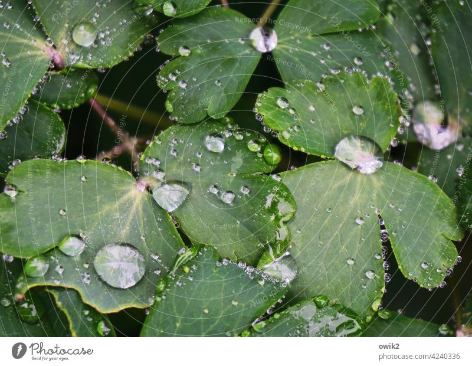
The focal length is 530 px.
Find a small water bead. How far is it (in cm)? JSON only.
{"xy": [120, 265], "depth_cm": 8.1}
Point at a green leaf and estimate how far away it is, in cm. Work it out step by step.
Location: (357, 230)
Endpoints: (291, 232), (459, 230)
Size in pixels = √((459 − 291)² + (232 − 230)²) = 168 px
Actual size ≈ 2.7 cm
Depth = focal length × actual size ÷ size in pixels = 530 × 2.7 ÷ 168 = 8.5 cm
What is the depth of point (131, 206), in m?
0.081
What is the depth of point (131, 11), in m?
0.082
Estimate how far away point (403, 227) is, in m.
0.085
